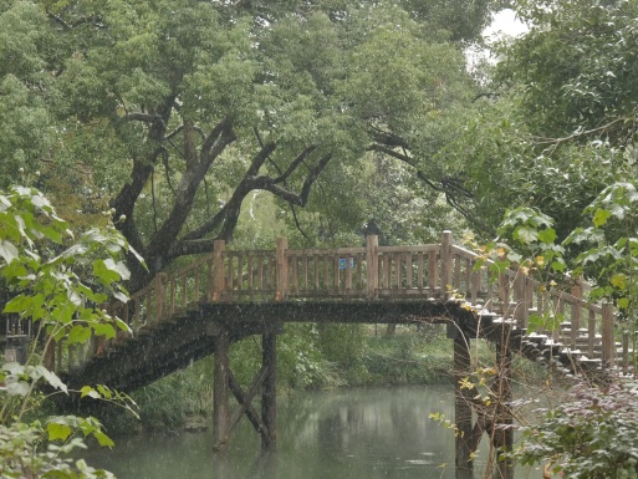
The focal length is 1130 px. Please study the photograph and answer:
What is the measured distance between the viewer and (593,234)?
7.38m

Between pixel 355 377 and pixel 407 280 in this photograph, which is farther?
pixel 355 377

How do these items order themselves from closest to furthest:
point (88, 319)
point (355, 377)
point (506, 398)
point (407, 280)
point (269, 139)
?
point (88, 319) → point (506, 398) → point (407, 280) → point (269, 139) → point (355, 377)

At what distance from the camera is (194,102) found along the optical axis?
18.0 meters

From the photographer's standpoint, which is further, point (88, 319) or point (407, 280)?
point (407, 280)

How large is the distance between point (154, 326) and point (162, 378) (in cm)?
526

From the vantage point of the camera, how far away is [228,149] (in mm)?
29598

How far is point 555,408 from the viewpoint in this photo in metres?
6.27

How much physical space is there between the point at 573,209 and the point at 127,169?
795 centimetres

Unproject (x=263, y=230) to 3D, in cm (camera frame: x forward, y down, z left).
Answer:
(3085, -24, 153)

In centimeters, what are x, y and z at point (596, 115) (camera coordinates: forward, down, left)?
(1392, -154, -344)

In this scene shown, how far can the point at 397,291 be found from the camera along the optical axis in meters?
16.8

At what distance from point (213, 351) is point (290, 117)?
607 cm

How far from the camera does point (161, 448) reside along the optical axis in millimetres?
21231

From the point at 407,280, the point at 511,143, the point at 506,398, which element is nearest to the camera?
the point at 506,398

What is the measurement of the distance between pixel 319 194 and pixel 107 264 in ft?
60.3

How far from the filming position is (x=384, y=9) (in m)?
20.1

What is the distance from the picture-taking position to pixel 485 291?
15.2 meters

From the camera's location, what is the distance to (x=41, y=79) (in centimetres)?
1726

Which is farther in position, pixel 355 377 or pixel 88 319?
pixel 355 377

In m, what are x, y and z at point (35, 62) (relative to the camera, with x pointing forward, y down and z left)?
(17.00, -2.66, 4.27)

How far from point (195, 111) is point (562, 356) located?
24.0ft

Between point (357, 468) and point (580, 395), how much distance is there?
13239 millimetres
